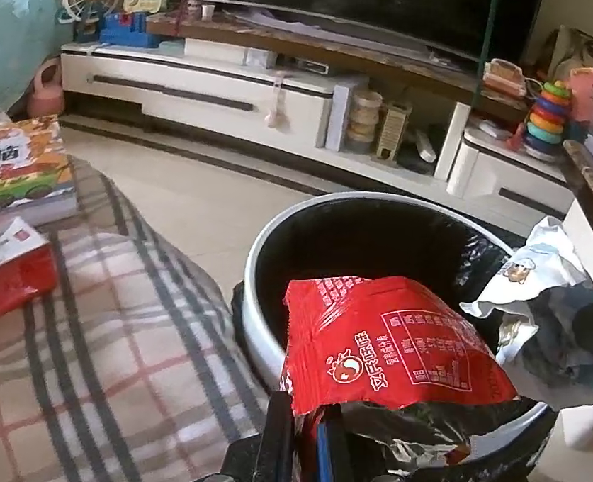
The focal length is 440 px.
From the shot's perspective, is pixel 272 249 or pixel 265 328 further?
pixel 272 249

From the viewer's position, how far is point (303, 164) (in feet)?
4.674

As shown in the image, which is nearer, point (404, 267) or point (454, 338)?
point (454, 338)

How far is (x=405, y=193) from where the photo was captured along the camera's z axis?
134.5 cm

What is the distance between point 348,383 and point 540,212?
4.252 feet

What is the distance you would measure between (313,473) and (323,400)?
0.019 meters

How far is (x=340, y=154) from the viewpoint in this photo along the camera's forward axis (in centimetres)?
135.9

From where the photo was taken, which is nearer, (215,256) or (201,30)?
(215,256)

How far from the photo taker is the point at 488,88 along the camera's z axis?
1151 mm

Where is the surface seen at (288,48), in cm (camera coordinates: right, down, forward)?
(-2.4, -59.6, 126.2)

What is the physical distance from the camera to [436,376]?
0.098 m

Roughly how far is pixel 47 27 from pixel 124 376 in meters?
1.813

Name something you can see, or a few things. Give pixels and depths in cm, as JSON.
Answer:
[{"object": "plaid-covered table", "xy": [50, 393], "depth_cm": 17.2}, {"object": "black-lined bin", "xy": [376, 251], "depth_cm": 33.0}, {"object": "red wrapper", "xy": [390, 351], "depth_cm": 10.4}]

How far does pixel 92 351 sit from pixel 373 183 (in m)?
1.259

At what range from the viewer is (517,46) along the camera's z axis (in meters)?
1.122

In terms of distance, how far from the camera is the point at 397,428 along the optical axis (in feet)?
0.316

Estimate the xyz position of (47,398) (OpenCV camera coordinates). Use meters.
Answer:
(-0.116, 0.069, 0.170)

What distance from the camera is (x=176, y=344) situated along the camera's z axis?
0.193 meters
